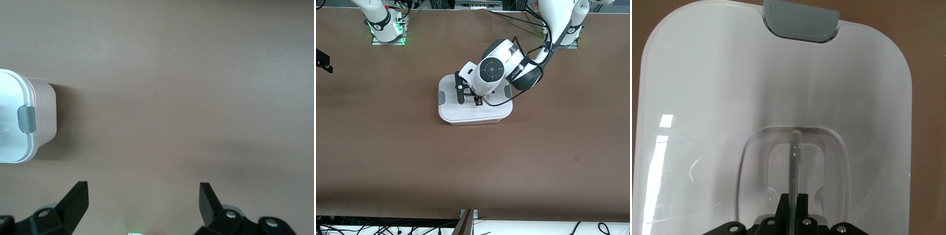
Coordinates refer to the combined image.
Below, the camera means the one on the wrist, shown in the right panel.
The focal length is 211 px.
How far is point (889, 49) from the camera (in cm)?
21.5
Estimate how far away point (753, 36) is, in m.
0.193
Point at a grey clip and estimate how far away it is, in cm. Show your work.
Location: (801, 20)
Edge pixels: (763, 15), (836, 29)
Apparent size = √((836 − 763)² + (29 − 15)²) = 74 px
Actual size ≈ 6.9 cm
Distance from the camera = focal length × actual size / apparent size = 211 × 6.9 / 74 = 19.7 cm
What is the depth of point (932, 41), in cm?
40.1
